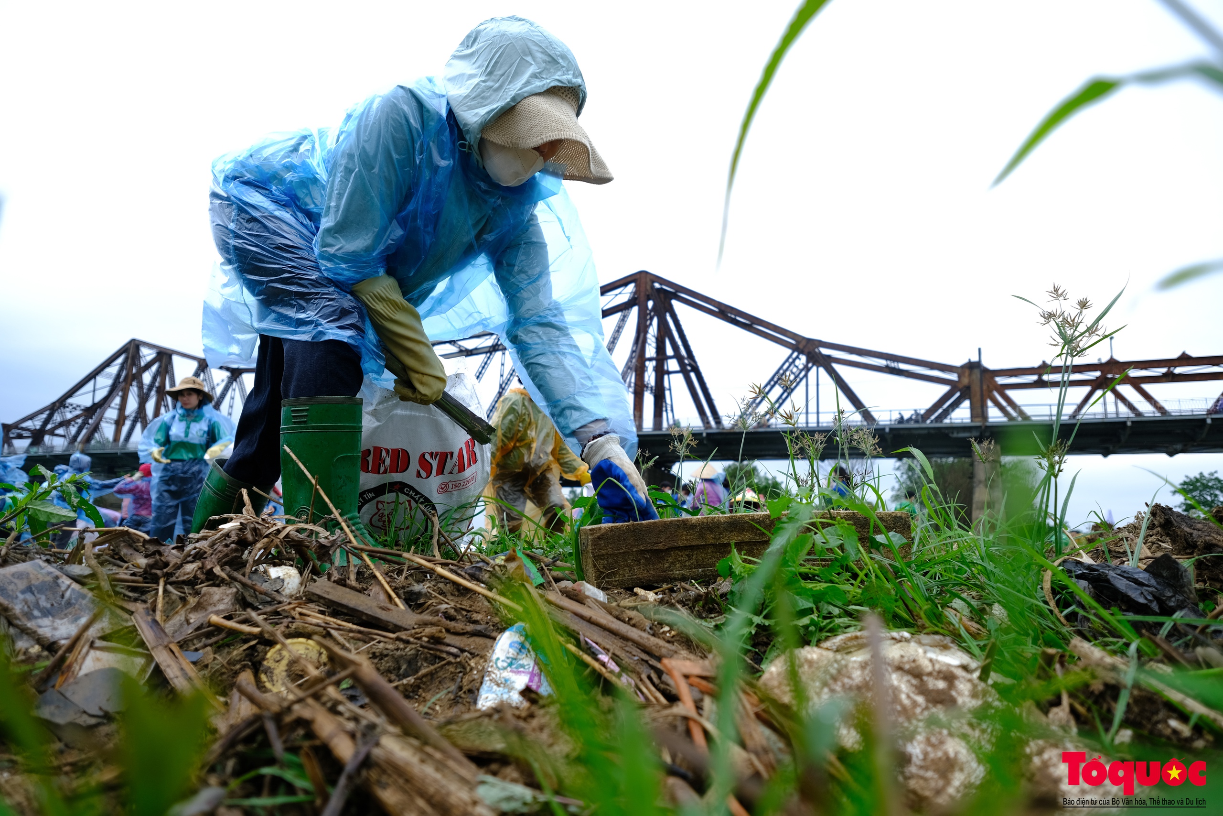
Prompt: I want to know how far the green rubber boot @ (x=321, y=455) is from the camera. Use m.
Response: 1.50 metres

